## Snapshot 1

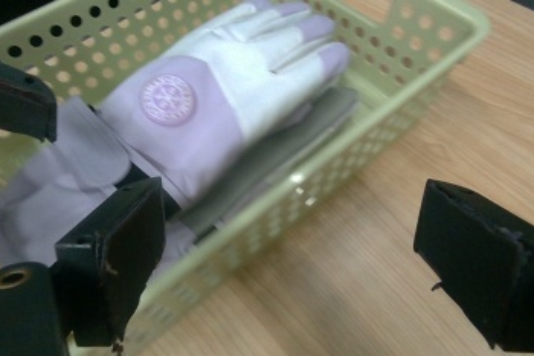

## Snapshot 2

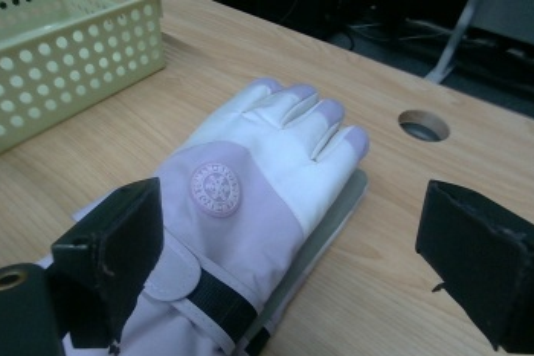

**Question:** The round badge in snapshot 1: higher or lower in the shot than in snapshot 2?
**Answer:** Higher.

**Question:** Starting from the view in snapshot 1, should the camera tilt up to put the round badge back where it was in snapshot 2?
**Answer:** Yes.

